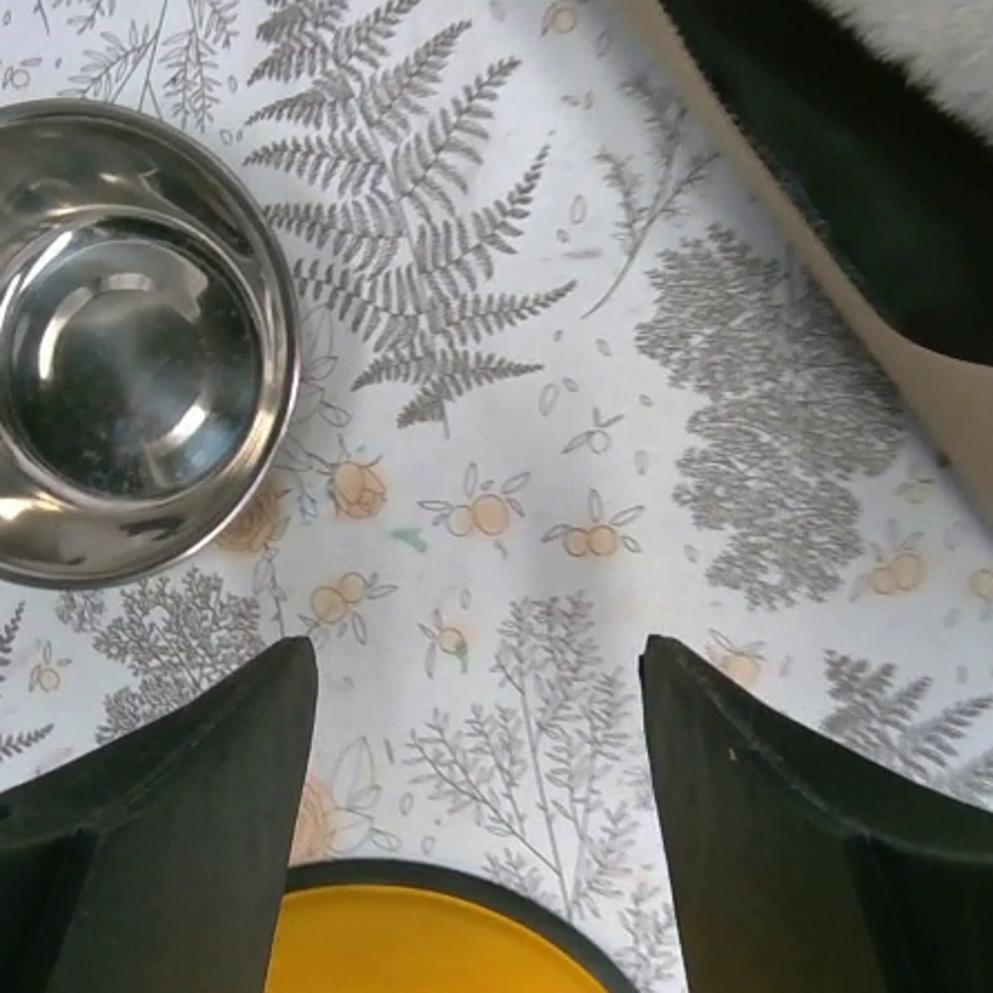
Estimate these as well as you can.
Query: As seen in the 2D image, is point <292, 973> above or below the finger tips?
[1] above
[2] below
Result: 2
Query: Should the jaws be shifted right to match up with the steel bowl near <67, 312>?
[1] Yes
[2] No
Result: 2
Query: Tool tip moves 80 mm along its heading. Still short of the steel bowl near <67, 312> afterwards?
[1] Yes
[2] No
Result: 1
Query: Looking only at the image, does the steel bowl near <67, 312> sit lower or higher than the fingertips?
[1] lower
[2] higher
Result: 2
